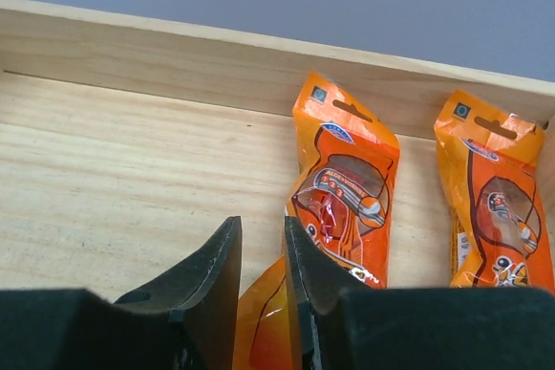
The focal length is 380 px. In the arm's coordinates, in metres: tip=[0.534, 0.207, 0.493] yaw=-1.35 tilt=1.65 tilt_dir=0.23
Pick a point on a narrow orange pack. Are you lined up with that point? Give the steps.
Narrow orange pack: pixel (488, 149)
Spot straight below the gripper: (257, 279)
Error right in the picture ≈ 0.132 m
Error up in the picture ≈ 0.074 m
Picture right, in the arm's axes = (cos(yaw), sin(yaw)) = (cos(-1.35), sin(-1.35)) = (0.219, -0.976)
Picture up, in the arm's axes = (-sin(yaw), cos(yaw)) = (0.976, 0.219)
Move = error right × picture right + error up × picture up = 0.132 × (0.219, -0.976) + 0.074 × (0.976, 0.219) = (0.101, -0.113) m
Goal = tip + move = (0.534, 0.207) + (0.101, -0.113) = (0.635, 0.094) m
Length of the move = √(0.101² + (-0.113)²) = 0.152 m
Lined up (within 0.02 m)? 0.152 ≥ 0.02, so no
